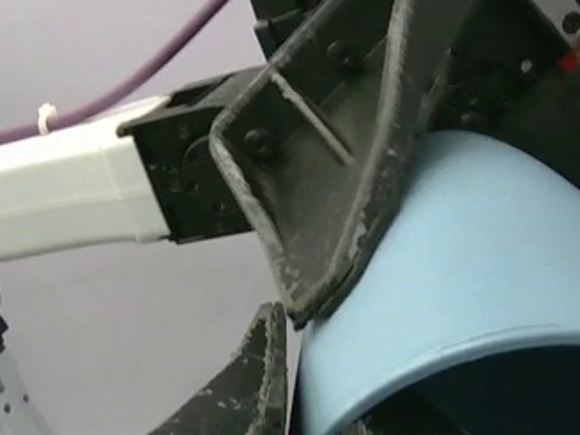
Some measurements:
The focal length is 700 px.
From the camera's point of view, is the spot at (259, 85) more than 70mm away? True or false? true
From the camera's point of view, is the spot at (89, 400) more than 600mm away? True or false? true
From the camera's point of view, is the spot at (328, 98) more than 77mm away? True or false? true
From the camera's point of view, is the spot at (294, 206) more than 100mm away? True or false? true
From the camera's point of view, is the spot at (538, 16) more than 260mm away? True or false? false
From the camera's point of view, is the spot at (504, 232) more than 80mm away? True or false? true
